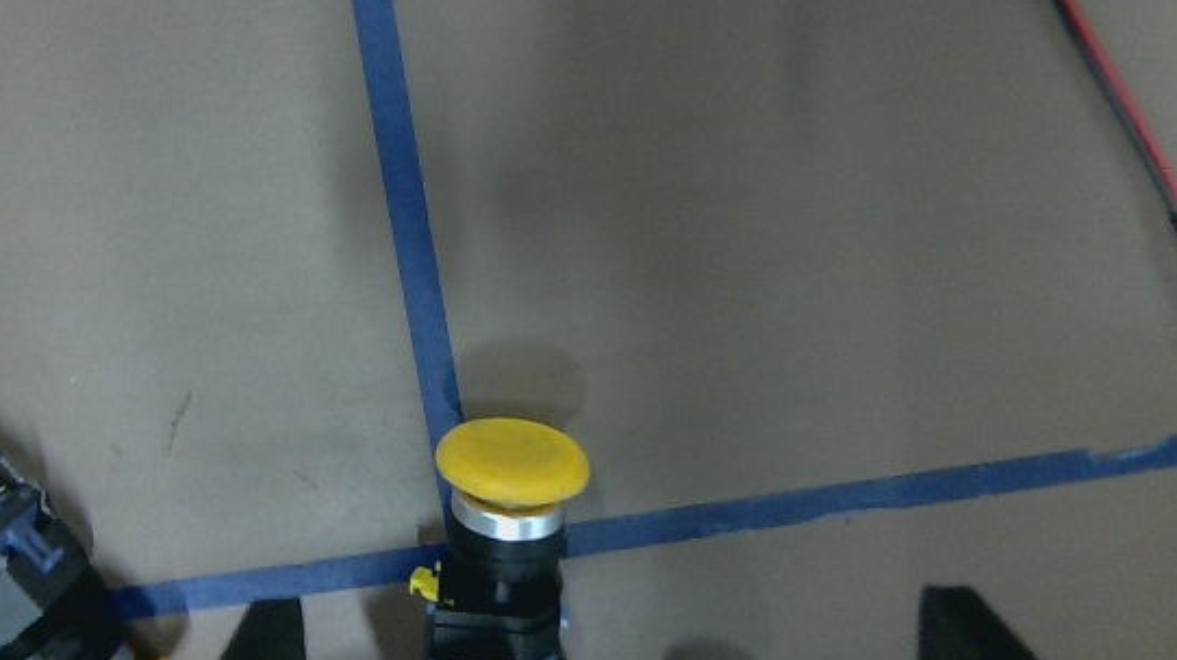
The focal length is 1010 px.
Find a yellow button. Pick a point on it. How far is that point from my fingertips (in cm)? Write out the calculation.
Where the fingertips would meet: pixel (602, 617), depth ≈ 16.0 cm
Yellow button: pixel (515, 463), depth ≈ 24.7 cm
Forward = object depth - fingertip depth = 24.7 - 16.0 = 8.7 cm
Right of the fingertips ≈ -1.5 cm
Down from the fingertips ≈ -0.7 cm
Distance = √(forward² + right² + down²) = √(8.7² + (-1.5)² + (-0.7)²) = 8.9 cm
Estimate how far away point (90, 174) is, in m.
0.25
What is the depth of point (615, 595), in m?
0.28
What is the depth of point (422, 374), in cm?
26.6
